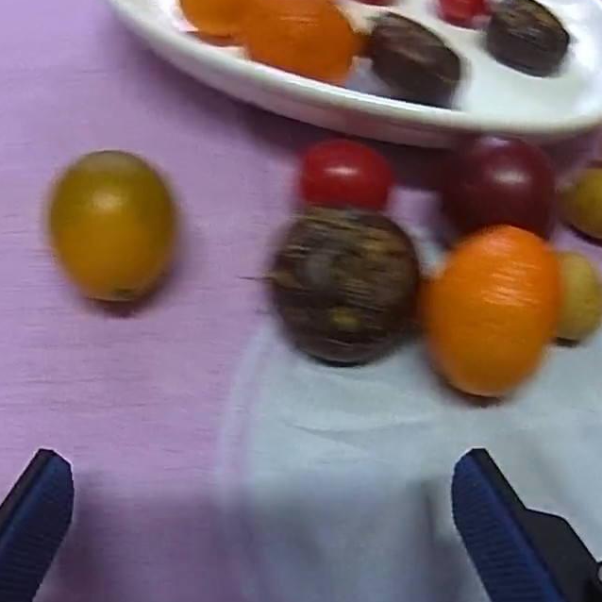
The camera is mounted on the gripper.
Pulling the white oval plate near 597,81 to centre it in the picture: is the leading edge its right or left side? left
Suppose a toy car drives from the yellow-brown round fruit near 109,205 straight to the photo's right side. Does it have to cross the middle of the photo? yes
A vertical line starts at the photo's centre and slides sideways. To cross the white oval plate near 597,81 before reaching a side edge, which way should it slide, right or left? right
